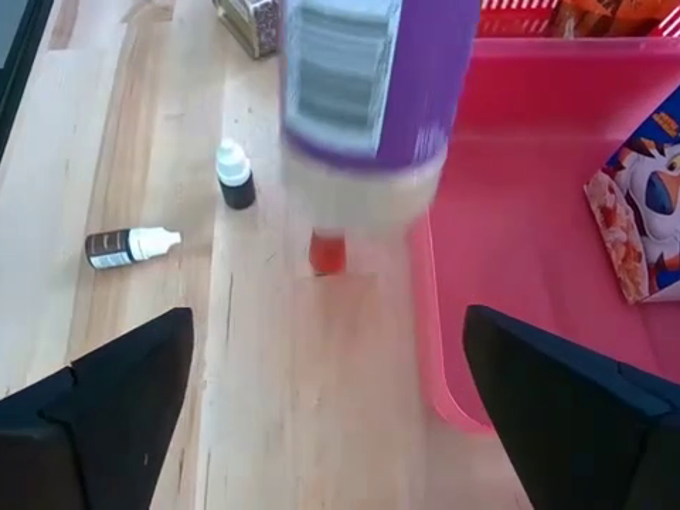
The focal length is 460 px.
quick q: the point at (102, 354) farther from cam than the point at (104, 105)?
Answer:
no
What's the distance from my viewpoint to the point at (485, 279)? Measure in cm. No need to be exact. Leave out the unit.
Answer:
25
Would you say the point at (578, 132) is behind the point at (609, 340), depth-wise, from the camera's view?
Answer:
yes
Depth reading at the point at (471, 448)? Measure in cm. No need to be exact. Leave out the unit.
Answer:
22
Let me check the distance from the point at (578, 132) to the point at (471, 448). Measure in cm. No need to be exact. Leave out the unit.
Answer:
20
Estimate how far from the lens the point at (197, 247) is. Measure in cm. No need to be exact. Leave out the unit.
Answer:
25
